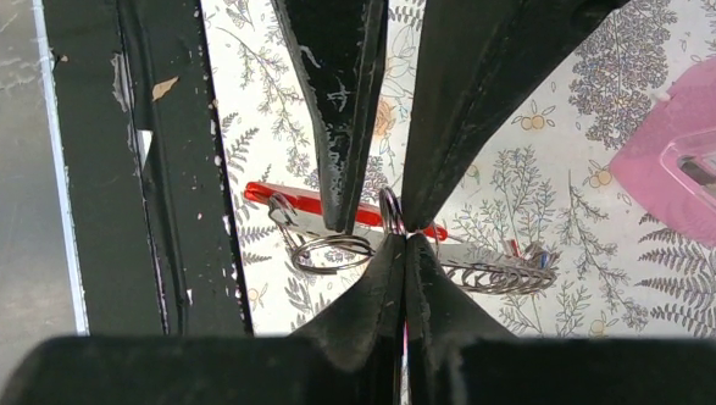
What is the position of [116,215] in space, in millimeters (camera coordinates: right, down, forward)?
(-180, 9, 414)

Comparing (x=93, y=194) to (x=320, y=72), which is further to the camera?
(x=93, y=194)

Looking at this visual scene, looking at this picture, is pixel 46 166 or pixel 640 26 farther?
pixel 46 166

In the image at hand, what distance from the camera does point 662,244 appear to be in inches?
13.84

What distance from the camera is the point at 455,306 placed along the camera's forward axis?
0.091 meters

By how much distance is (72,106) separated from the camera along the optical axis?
0.420m

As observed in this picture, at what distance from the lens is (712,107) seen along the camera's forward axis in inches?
10.76

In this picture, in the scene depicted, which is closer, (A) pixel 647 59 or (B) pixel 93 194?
(A) pixel 647 59

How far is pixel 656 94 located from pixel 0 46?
1.632 ft

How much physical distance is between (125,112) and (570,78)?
1.088 feet

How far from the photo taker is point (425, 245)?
0.130m

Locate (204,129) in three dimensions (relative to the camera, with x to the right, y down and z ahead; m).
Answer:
(-0.114, -0.055, 0.405)

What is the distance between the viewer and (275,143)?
0.397 m

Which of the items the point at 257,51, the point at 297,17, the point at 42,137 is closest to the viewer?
the point at 297,17

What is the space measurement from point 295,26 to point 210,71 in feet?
1.110

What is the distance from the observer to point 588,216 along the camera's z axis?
360mm

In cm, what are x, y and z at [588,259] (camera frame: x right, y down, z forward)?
(16.3, 4.0, 36.0)

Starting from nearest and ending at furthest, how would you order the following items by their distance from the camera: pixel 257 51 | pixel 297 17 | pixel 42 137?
pixel 297 17, pixel 257 51, pixel 42 137

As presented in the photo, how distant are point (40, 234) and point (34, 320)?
6.5cm

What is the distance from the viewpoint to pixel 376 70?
102 millimetres

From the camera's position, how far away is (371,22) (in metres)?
0.091

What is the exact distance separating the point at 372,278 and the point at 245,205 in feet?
1.003

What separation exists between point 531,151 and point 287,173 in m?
0.178
